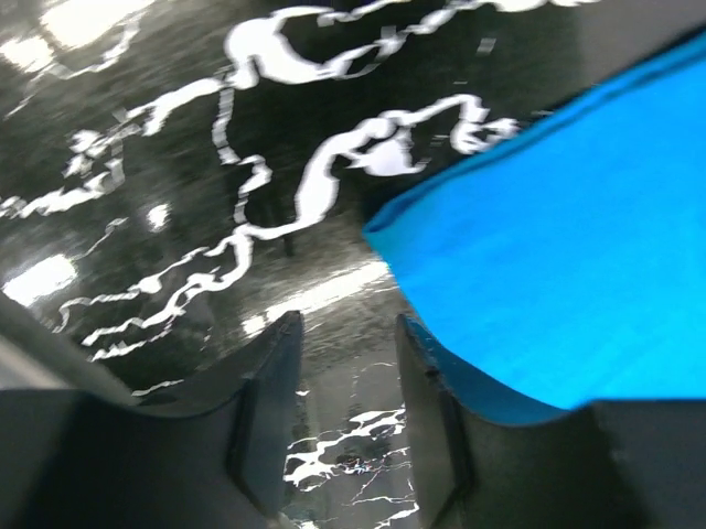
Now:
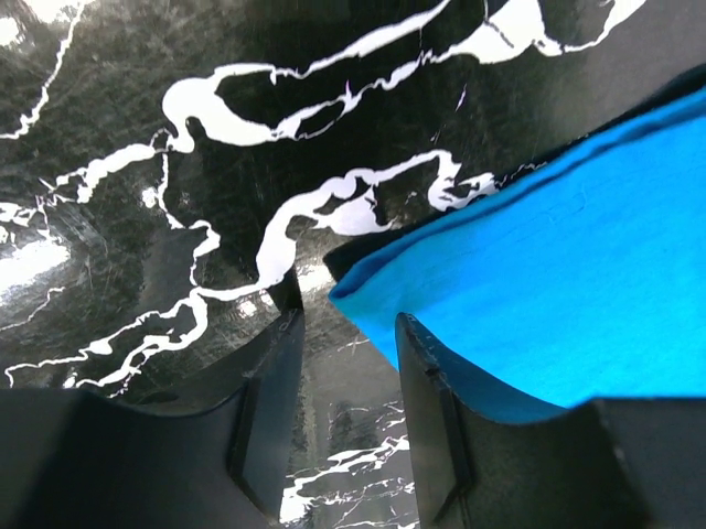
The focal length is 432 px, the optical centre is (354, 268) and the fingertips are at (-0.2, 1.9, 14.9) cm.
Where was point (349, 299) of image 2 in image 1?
[380, 235]
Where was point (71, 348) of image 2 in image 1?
[124, 284]
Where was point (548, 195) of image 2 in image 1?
[560, 140]
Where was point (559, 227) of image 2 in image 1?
[570, 174]
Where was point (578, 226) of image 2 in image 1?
[587, 173]
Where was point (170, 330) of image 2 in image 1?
[214, 268]
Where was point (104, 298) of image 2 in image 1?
[159, 232]
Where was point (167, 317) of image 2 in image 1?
[212, 256]
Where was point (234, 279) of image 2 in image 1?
[277, 217]
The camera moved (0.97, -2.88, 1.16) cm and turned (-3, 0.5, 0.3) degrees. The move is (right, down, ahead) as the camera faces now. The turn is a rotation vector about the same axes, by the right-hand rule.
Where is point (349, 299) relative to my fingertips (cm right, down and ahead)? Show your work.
In image 1: (380, 235)
Lens distortion: small
Corrected for the turn = (380, 235) rotated by (3, -0.5, -0.3) degrees = (376, 212)
Shift in y = 212 - 299 = -87 px
Pixels from centre = 212 - 268 = -56 px
Depth = (focal length · move down - pixels from centre · move ahead) / shift = (432 · (-2.88) - (-56) · 1.16) / (-87) = (-1244.16 - (-64.96)) / (-87) = -1179.2 / (-87) = 13.6 cm
Right of the camera = (x - centre x) · depth / focal length = (349 - 354) · 13.6 / 432 = -0.2 cm
Down from the camera = (y - centre y) · depth / focal length = (299 - 268) · 13.6 / 432 = 1.0 cm
From the fingertips = (right, down, depth) - fingertips = (-0.2, 1.0, 13.6) - (-0.2, 1.9, 14.9) = (0.0, -0.9, -1.3) cm
Would closing now pinch that exact spot? maybe
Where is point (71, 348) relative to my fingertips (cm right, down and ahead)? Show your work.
In image 1: (124, 284)
Lens distortion: small
Corrected for the turn = (124, 284) rotated by (3, -0.5, -0.3) degrees = (119, 263)
Shift in y = 263 - 348 = -85 px
Pixels from centre = 263 - 268 = -5 px
Depth = (focal length · move down - pixels from centre · move ahead) / shift = (432 · (-2.88) - (-5) · 1.16) / (-85) = (-1244.16 - (-5.8)) / (-85) = -1238.36 / (-85) = 14.6 cm
Right of the camera ≈ -9.8 cm
Down from the camera ≈ 2.7 cm
From the fingertips = (right, down, depth) - fingertips = (-9.8, 2.7, 14.6) - (-0.2, 1.9, 14.9) = (-9.6, 0.8, -0.3) cm
Would closing now pinch that exact spot? no
